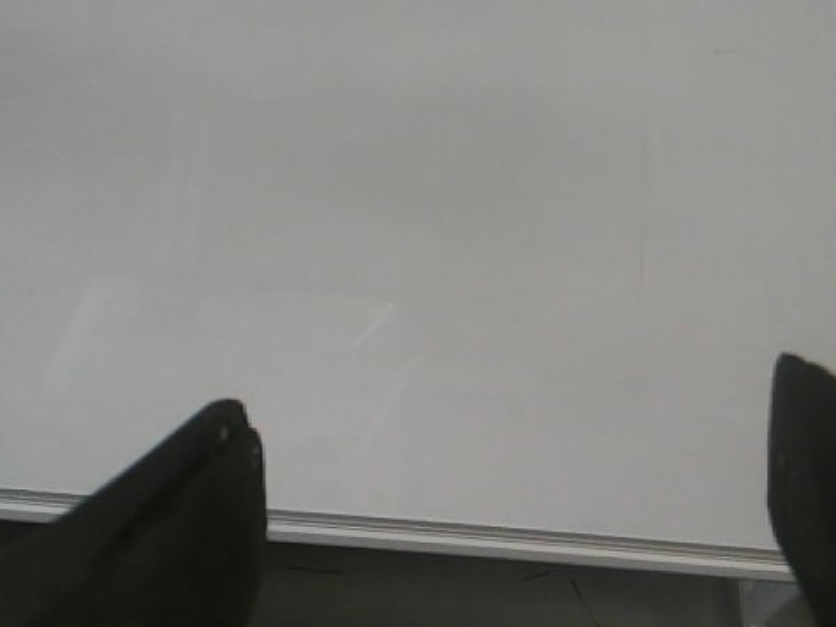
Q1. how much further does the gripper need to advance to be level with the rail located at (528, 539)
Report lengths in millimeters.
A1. About 257 millimeters along the axis.

